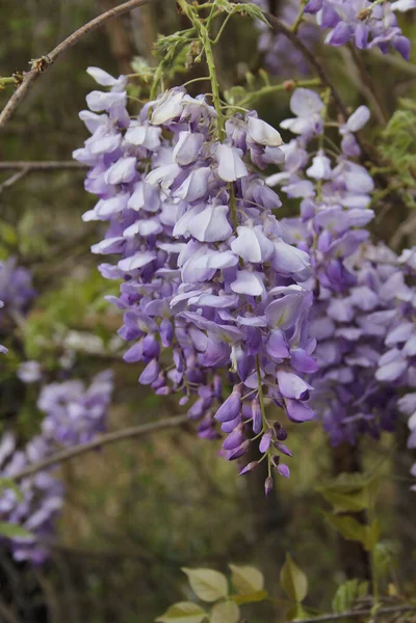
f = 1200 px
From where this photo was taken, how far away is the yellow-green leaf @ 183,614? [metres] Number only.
0.637

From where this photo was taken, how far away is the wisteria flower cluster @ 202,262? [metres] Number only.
0.497

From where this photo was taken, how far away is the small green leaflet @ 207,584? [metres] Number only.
0.646

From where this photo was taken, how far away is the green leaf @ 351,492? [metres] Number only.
0.675

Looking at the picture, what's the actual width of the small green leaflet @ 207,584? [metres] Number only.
0.017

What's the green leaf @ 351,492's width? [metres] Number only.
0.021

